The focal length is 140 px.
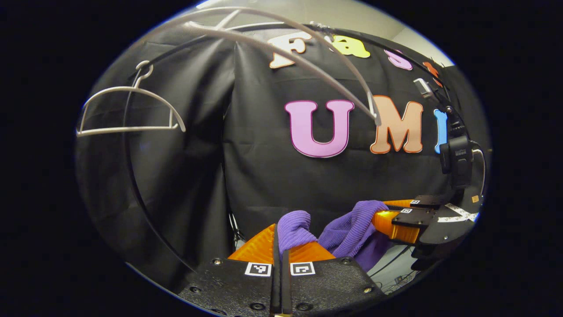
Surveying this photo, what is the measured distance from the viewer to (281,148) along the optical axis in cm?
61.0

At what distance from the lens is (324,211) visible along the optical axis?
0.566 metres

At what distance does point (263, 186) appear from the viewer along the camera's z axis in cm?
63.4

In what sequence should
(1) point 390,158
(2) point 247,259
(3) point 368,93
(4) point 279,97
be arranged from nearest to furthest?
(2) point 247,259 < (3) point 368,93 < (1) point 390,158 < (4) point 279,97

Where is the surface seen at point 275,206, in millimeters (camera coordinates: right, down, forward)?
(-28, 238, 614)

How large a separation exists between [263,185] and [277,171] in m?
0.101

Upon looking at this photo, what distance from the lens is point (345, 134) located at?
0.522 m

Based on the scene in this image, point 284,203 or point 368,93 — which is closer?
point 368,93

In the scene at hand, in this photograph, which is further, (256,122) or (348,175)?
(256,122)

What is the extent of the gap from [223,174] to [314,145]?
0.467m

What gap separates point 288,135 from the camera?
59.8cm

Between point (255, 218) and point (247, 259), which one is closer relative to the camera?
point (247, 259)

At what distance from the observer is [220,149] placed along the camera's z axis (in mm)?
659

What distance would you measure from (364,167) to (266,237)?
531 mm

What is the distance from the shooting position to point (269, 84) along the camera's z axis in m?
0.597

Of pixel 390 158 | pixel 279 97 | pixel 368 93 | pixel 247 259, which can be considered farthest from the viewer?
pixel 279 97

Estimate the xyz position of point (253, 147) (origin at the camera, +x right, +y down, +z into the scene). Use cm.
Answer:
(-13.4, -7.0, 64.4)

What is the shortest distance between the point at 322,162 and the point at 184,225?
0.638m

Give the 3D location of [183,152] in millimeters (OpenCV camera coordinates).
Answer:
(-371, -36, 436)

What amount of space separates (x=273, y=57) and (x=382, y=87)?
1.884 ft

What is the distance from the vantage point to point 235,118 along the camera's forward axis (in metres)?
0.656

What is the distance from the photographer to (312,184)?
0.579 meters

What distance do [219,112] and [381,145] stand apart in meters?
0.743
